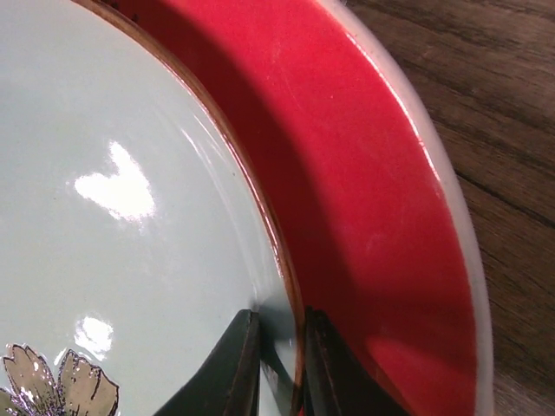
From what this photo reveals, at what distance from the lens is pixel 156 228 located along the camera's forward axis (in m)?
0.110

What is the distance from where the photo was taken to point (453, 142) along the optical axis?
0.321ft

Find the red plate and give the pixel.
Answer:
(373, 199)

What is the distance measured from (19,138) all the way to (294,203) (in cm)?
10.5

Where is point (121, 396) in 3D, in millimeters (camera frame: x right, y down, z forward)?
(-57, 70, 125)

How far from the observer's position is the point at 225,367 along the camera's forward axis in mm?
61

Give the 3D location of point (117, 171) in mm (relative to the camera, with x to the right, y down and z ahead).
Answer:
(-53, -12, 113)

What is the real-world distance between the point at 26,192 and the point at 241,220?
0.091 m

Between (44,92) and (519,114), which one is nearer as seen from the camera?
(519,114)

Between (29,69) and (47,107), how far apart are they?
13 millimetres

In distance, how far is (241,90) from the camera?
9.7 cm

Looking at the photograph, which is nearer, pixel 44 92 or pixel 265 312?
pixel 265 312

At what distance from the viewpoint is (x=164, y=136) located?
0.334ft

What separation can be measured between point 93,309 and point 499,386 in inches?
5.35

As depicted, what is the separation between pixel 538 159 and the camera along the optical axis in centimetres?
8.8

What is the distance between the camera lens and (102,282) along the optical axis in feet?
0.401

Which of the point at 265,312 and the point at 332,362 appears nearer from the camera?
the point at 332,362

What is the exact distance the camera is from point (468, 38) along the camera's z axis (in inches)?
3.73
